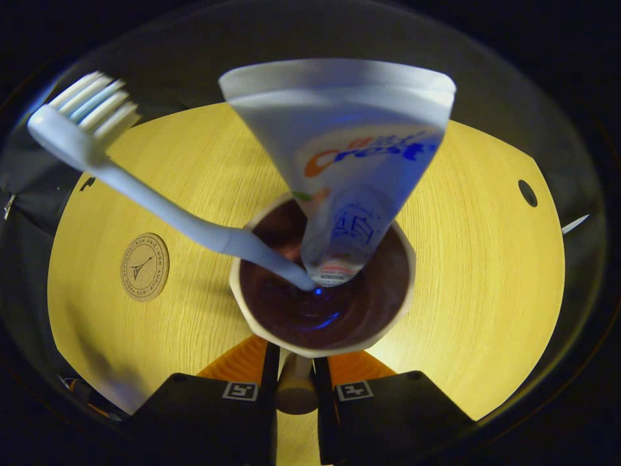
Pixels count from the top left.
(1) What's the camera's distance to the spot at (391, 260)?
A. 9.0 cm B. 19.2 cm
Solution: A.
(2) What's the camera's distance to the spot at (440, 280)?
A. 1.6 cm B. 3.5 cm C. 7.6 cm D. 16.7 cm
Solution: D.
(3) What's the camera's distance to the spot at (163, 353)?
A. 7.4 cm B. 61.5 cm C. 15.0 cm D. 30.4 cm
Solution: C.
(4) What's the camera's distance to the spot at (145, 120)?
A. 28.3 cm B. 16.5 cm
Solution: A.
